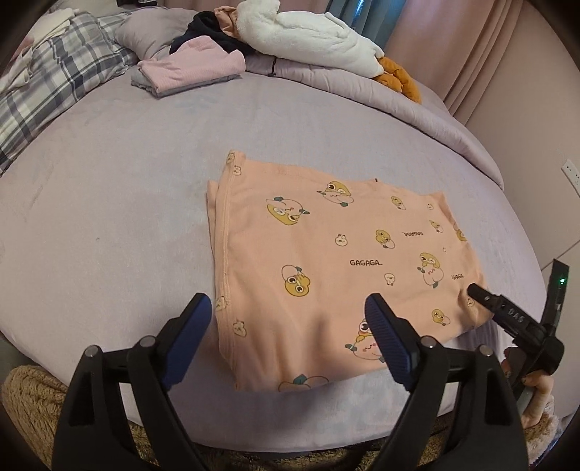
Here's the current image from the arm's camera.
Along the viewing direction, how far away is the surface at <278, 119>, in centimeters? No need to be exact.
36
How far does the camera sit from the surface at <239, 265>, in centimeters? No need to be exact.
16
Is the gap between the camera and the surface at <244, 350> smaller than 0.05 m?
no
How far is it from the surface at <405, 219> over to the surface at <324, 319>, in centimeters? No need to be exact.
18
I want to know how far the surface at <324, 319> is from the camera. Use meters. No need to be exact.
0.16
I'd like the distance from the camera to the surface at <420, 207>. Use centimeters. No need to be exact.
29
